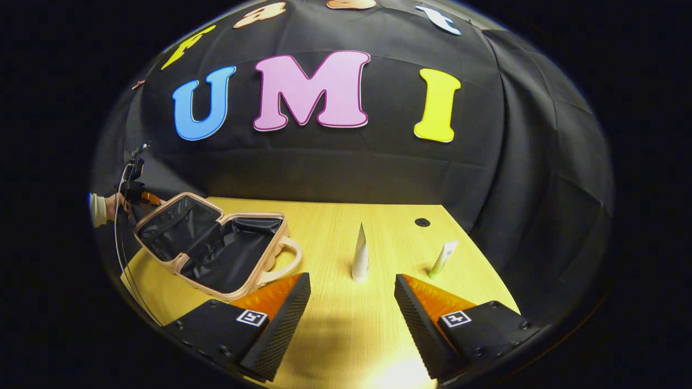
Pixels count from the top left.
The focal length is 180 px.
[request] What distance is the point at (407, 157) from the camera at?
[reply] 561 mm
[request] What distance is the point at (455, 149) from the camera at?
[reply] 544 mm
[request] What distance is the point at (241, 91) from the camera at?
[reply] 400 mm
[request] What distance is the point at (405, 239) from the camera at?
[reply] 477 mm
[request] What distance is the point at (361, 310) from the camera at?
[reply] 259 mm
